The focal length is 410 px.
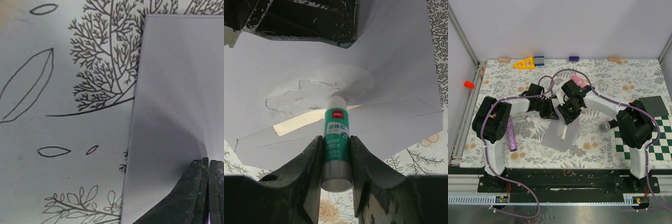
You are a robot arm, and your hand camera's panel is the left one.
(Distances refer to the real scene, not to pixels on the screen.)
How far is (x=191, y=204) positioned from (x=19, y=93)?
0.156ft

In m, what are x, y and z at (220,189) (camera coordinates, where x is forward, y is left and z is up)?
(0.105, -0.028, -0.020)

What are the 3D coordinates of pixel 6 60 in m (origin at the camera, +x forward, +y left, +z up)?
(0.098, 0.022, 0.011)

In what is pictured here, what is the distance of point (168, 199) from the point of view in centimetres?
10.2

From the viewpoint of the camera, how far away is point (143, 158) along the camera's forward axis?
132 mm

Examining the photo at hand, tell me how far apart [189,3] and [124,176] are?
0.185 feet

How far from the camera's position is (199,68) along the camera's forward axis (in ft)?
0.418

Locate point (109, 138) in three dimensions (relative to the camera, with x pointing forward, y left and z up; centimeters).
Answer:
(12.2, 0.0, -0.8)

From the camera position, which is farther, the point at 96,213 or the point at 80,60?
the point at 96,213

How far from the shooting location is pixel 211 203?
3.92 inches

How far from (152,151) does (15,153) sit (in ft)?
0.141

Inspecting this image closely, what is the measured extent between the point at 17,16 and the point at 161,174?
0.070 m

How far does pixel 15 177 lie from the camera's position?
0.366ft

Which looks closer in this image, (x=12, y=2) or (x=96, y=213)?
(x=12, y=2)

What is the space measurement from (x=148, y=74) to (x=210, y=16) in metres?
0.026

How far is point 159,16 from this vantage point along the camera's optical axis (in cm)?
11.2

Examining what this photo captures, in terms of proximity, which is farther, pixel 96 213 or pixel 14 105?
pixel 96 213

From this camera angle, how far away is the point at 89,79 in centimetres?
11.0

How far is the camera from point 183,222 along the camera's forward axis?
0.085 meters

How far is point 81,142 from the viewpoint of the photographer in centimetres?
11.7

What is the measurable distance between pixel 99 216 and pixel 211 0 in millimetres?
75
